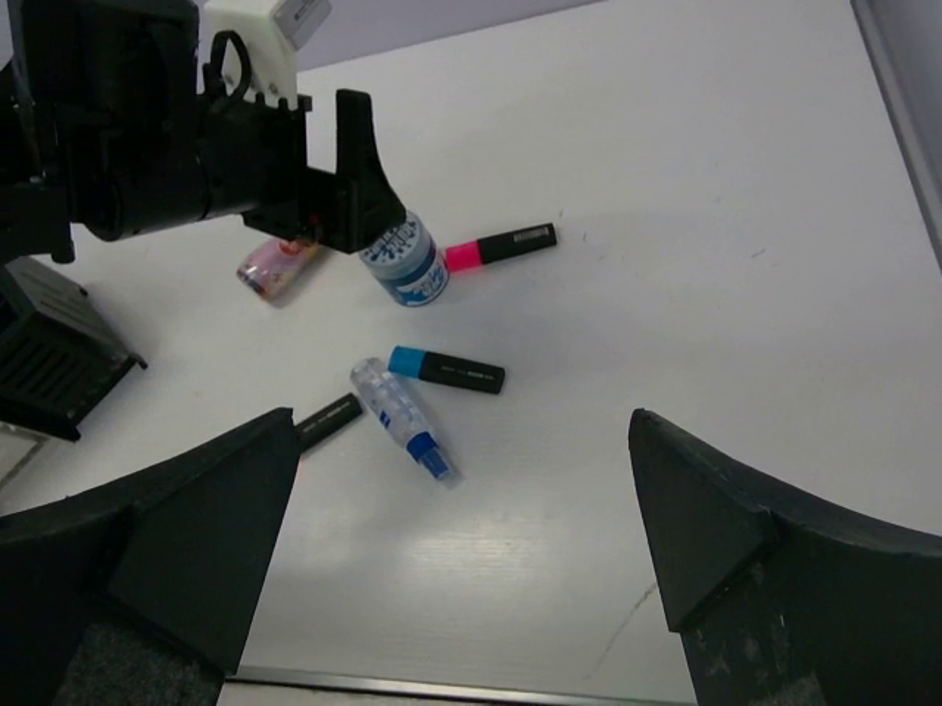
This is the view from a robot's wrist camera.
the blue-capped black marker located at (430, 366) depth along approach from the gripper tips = 23.1 cm
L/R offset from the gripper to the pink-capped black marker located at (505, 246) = 2.3 cm right
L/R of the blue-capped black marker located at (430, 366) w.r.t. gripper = Left
